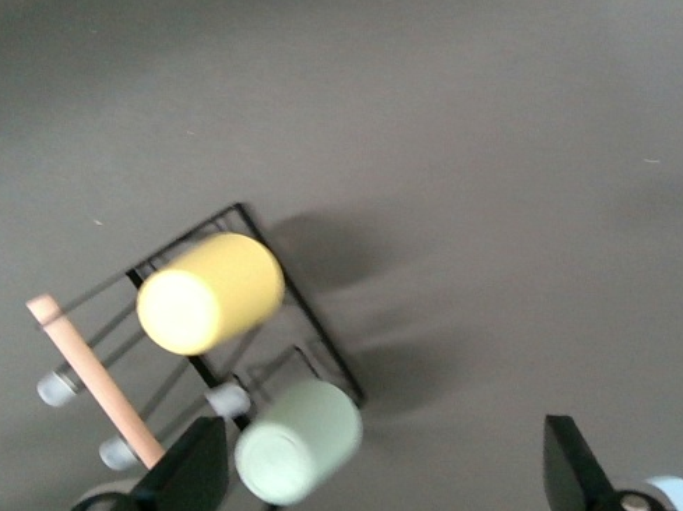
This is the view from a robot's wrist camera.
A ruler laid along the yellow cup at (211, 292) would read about 10.1 cm.
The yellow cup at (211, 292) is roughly 6.5 cm across.
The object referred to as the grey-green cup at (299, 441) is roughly 9.7 cm long.
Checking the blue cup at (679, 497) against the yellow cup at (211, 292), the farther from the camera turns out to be the blue cup.
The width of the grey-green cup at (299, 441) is 6.6 cm.
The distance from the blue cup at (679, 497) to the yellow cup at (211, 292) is 47.1 cm.
